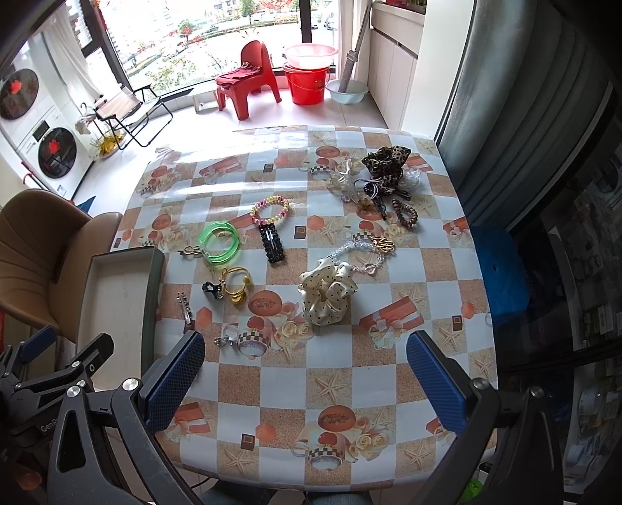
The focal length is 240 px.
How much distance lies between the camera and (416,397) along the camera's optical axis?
286mm

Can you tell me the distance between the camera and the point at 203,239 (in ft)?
1.356

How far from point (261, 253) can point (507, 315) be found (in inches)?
25.52

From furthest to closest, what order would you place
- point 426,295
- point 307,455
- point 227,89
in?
point 227,89, point 426,295, point 307,455

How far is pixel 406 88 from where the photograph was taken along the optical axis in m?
0.854

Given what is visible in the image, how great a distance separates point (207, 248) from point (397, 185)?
38.1 cm

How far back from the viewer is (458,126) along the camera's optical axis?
0.388 meters

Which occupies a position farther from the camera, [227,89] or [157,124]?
[157,124]

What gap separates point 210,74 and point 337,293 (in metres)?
2.357

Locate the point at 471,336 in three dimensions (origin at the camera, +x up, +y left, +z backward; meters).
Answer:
(-0.118, -0.277, -0.314)

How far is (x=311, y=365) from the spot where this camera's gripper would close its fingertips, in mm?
218

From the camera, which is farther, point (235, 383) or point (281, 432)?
point (235, 383)

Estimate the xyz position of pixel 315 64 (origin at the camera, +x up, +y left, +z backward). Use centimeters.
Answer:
(135.2, -7.4, -118.3)

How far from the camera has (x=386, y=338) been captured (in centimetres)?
32.9

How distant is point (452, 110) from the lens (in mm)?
382

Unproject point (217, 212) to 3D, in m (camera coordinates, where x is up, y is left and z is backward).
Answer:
(0.103, 0.172, -0.440)

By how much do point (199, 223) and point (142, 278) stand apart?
0.159 metres

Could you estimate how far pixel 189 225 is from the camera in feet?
1.416

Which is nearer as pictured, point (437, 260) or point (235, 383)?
point (235, 383)

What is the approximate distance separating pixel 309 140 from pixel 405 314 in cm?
42.2

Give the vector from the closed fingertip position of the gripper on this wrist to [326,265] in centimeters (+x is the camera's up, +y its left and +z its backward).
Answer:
(3.7, -2.9, -20.0)

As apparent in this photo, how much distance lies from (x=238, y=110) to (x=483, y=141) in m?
1.609

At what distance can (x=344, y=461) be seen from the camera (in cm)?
25.1

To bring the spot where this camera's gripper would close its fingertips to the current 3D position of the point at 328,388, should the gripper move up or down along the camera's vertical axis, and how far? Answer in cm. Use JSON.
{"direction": "down", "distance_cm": 13.8}

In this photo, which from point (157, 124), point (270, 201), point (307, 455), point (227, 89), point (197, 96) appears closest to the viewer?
point (307, 455)

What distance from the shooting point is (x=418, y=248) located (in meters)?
0.386

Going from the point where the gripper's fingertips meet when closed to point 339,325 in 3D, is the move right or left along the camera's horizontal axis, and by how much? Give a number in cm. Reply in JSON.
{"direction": "right", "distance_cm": 5.0}
